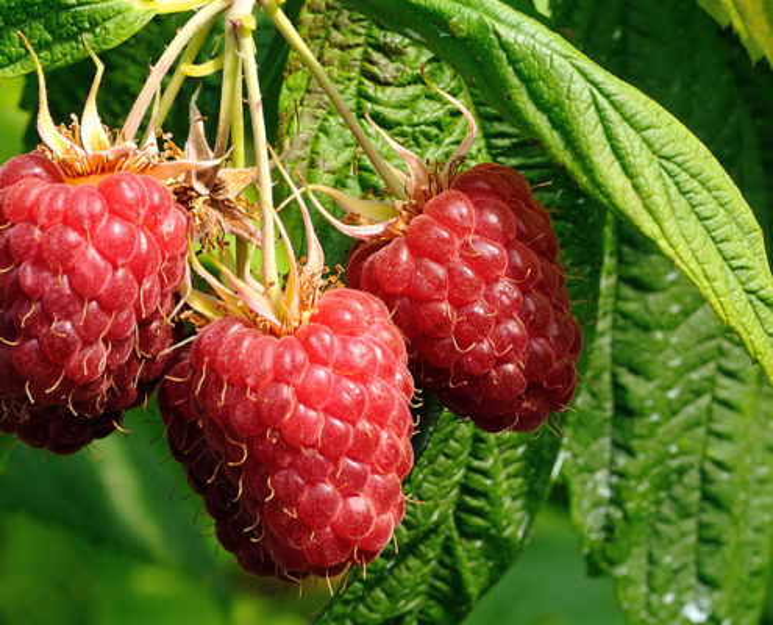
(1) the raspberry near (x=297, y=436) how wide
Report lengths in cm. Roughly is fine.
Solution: 2 centimeters
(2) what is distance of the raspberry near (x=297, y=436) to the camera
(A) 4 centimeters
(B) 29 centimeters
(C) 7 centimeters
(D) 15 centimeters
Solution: (D)
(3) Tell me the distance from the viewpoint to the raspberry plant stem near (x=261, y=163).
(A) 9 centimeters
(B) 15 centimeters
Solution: (B)
